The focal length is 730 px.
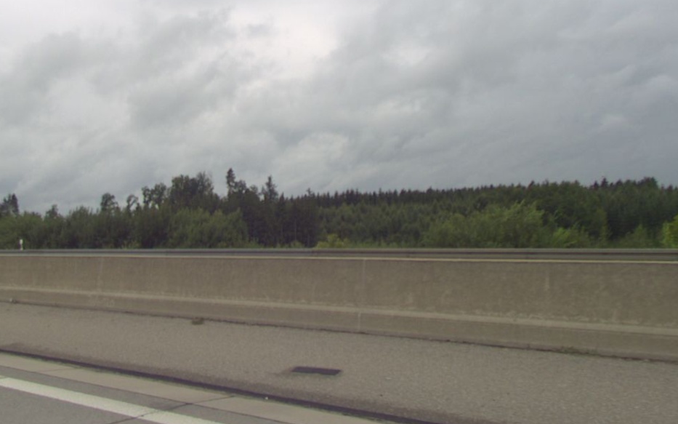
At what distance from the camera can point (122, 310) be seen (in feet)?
36.4

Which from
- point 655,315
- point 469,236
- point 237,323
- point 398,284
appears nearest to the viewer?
point 655,315

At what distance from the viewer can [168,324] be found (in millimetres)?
10117

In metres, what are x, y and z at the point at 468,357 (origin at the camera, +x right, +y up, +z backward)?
(1.27, -1.44, -7.68)

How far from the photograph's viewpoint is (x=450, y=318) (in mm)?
8303

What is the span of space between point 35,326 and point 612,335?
7.91 meters

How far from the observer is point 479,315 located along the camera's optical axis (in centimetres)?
816

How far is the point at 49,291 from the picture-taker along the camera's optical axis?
1222cm

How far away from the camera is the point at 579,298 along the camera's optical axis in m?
7.68

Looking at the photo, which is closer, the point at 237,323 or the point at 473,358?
the point at 473,358

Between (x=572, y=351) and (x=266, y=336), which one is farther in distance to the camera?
(x=266, y=336)

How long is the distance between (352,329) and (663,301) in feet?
10.7

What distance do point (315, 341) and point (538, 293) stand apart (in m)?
2.50

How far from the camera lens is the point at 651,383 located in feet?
21.5

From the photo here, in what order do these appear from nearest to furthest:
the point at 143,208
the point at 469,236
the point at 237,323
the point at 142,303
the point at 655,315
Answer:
the point at 655,315, the point at 237,323, the point at 142,303, the point at 469,236, the point at 143,208

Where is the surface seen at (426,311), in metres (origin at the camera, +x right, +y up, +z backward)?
(0.95, -1.09, -8.42)

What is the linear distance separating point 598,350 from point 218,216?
59.1 m

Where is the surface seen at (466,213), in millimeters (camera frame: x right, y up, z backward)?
(8698, -131, -53938)

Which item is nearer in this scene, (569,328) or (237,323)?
(569,328)

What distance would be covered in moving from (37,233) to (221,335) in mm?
72303

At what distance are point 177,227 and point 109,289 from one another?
2300 inches

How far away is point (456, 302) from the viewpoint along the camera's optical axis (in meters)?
8.30

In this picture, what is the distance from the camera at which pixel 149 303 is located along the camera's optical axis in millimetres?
10764
